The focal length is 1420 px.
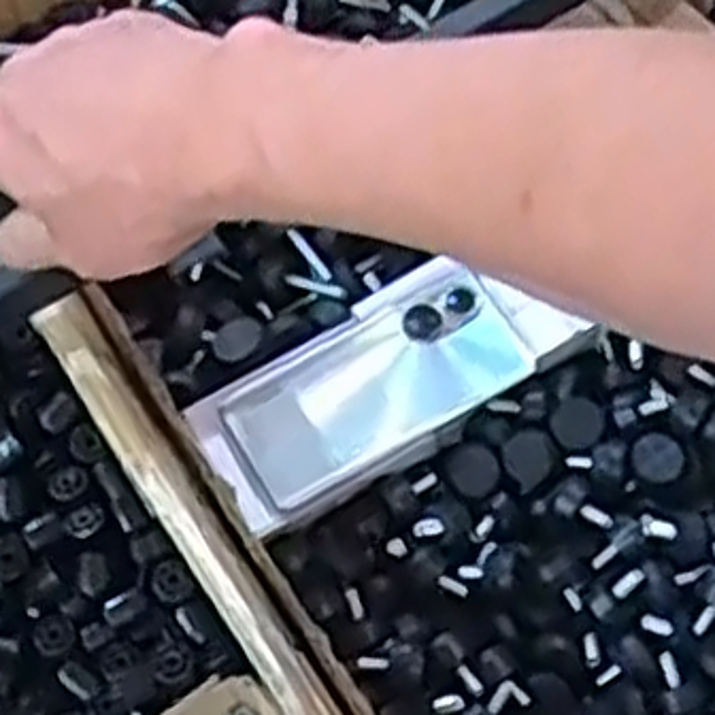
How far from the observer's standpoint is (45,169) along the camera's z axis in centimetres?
50.0

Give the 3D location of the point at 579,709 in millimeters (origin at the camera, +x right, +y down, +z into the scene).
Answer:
(112, 178, 708)

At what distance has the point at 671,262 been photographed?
1.217 ft

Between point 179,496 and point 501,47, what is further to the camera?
point 179,496

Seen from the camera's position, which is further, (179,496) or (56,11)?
(56,11)

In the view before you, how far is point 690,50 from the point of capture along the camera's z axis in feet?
1.206

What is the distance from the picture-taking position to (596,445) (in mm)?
743

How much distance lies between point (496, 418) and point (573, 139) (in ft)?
1.294

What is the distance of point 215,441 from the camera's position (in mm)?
743

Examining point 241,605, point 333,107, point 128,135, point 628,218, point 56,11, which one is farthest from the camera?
point 56,11

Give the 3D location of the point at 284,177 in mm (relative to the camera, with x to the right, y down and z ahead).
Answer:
(-22, -55, 439)

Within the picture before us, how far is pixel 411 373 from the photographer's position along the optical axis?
29.99 inches

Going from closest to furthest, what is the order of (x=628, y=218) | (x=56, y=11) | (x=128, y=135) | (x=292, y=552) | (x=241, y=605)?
(x=628, y=218)
(x=128, y=135)
(x=241, y=605)
(x=292, y=552)
(x=56, y=11)

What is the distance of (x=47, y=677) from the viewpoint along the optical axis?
73.7 centimetres

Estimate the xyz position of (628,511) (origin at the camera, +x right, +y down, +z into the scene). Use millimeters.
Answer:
(142, 81, 737)

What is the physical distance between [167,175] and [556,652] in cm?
36.5

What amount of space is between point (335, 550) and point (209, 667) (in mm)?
90

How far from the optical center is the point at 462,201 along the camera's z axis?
408 mm

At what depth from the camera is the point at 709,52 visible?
364 mm

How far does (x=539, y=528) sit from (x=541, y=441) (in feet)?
0.152

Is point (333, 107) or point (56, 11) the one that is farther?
point (56, 11)

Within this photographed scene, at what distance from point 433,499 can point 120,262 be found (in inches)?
11.29

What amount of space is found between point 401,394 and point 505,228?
0.360 meters
